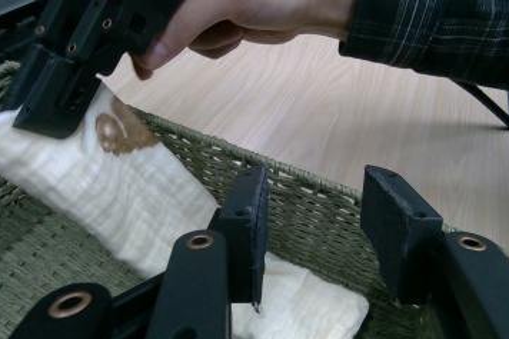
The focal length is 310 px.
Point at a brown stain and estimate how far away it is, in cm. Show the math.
Pixel: (119, 142)
Edges: (105, 150), (136, 119)
Size in the image = √((136 - 105)² + (150 - 119)²) = 44 px
Real size ≈ 2.7 cm
Distance from the camera = focal length × real size / size in the image = 310 × 2.7 / 44 = 19.0 cm
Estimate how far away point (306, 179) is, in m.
0.197
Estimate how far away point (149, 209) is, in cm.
19.7
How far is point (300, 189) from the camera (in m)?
0.206
